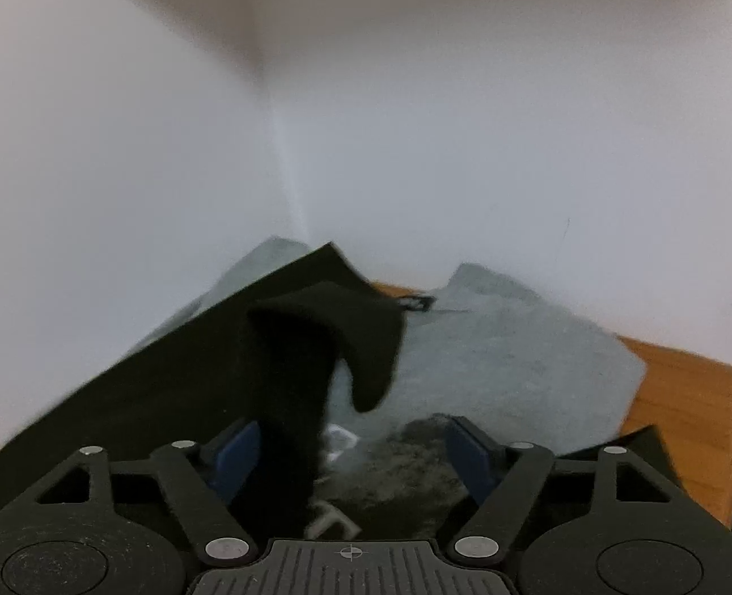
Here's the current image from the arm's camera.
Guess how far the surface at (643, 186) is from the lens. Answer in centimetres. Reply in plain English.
Along the camera's viewing axis, the surface at (643, 186) is 21.3 cm out.
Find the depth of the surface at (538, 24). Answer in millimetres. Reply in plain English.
In camera coordinates, the surface at (538, 24) has a depth of 205 mm.
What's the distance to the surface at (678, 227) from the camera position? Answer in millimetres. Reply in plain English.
Measured from the camera, the surface at (678, 227) is 208 mm away.
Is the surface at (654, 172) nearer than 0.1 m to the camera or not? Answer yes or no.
No.
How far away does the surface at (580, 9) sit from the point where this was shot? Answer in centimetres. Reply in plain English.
The camera sees the surface at (580, 9) at a depth of 18.2 cm.
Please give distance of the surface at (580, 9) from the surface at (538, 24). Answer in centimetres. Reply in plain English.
The distance separating the surface at (580, 9) and the surface at (538, 24) is roughly 3.0 cm.
